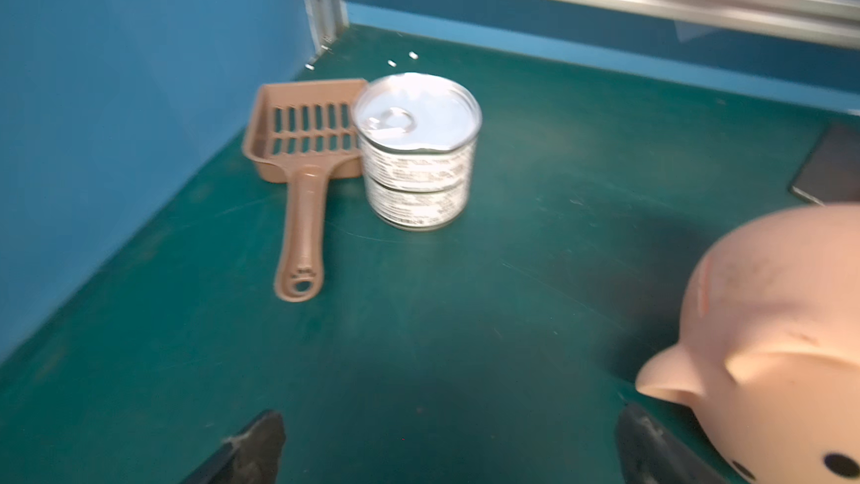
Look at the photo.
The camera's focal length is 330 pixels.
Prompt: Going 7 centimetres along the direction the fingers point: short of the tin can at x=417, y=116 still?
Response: Yes.

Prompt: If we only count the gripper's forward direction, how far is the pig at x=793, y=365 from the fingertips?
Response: 1.0 centimetres.

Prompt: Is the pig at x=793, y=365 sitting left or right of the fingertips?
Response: Right.

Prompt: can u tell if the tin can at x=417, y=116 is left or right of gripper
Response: Left.

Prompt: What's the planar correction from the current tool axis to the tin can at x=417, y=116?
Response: 1.7 centimetres to the left, 4.6 centimetres up.

